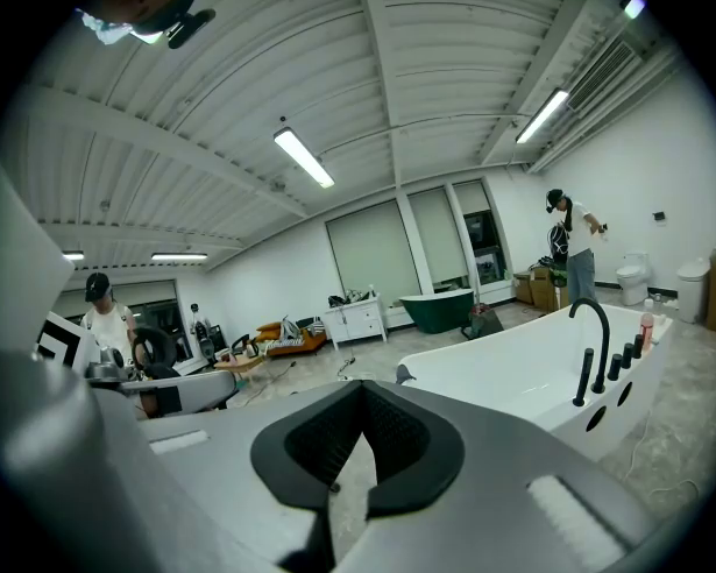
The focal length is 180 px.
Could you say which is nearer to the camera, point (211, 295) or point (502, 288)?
point (502, 288)

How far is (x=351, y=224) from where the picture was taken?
3.444 m

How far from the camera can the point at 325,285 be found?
3.536 metres

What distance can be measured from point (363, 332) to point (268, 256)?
275.1 cm

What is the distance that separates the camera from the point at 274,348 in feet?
10.214

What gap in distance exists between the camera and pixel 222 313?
4.200 m

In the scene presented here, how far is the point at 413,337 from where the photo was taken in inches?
104.89

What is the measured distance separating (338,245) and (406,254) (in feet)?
4.582

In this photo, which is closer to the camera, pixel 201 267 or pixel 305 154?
pixel 305 154

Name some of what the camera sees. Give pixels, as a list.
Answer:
- faucet [605,340]
- person [574,252]
- bathtub [516,384]

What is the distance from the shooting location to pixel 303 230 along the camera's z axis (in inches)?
140.59

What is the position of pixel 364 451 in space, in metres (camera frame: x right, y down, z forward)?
(0.038, 1.076, 0.883)

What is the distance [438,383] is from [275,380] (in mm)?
2447

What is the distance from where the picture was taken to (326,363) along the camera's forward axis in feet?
8.288

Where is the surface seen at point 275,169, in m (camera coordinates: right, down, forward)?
(-1.084, -1.530, 1.936)

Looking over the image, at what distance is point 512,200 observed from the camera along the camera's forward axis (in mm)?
2492

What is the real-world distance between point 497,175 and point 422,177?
1617 mm

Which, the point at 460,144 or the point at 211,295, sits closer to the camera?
the point at 460,144
